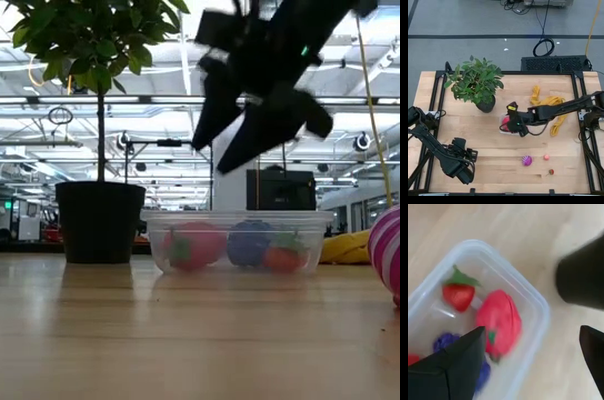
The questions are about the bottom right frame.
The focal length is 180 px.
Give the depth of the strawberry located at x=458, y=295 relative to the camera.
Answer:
169 millimetres.
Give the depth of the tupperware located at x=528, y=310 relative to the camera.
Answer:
244 millimetres.
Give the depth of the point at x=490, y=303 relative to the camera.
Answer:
175 millimetres.
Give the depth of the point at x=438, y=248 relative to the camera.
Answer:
186 millimetres.
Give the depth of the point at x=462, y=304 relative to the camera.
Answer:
174 millimetres.
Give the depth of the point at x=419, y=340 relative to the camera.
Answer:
176 millimetres.
